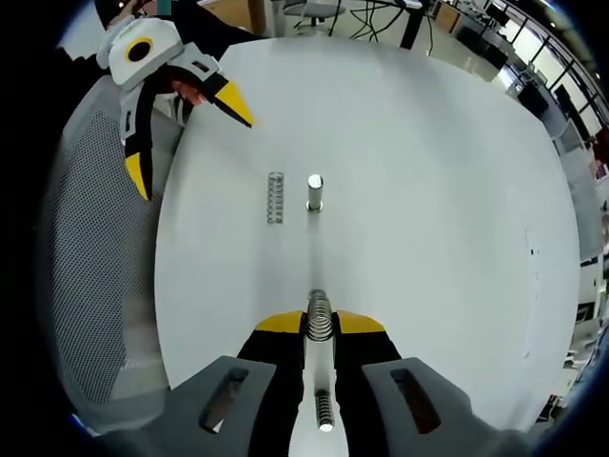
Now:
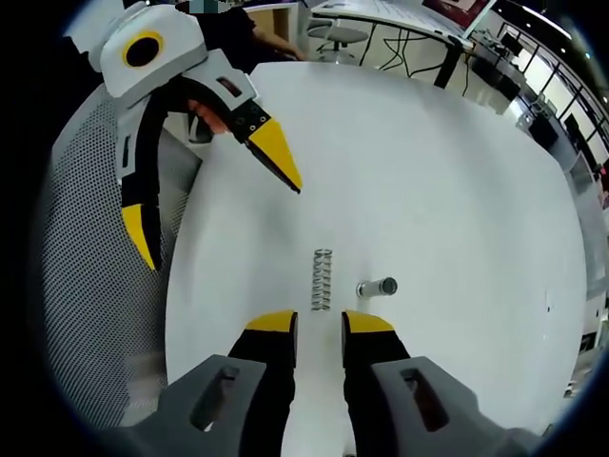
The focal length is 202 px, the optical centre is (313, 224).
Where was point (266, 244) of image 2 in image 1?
[235, 177]
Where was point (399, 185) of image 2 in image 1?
[349, 124]
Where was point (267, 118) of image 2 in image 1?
[227, 82]
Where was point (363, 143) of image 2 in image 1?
[318, 96]
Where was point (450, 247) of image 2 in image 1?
[402, 173]
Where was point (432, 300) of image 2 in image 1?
[386, 218]
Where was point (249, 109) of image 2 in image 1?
[215, 79]
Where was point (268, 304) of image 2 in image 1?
[237, 224]
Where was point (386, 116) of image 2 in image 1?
[342, 74]
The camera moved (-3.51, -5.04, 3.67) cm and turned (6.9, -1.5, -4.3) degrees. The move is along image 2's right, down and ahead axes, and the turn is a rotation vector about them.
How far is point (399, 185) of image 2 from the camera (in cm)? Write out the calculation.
Match in image 1: (349, 124)
Lens distortion: too large to triangulate
Depth by eye ≈ 20.8 cm
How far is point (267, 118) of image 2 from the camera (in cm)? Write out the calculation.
Match in image 1: (227, 82)
Lens distortion: too large to triangulate
Depth by eye ≈ 11.8 cm
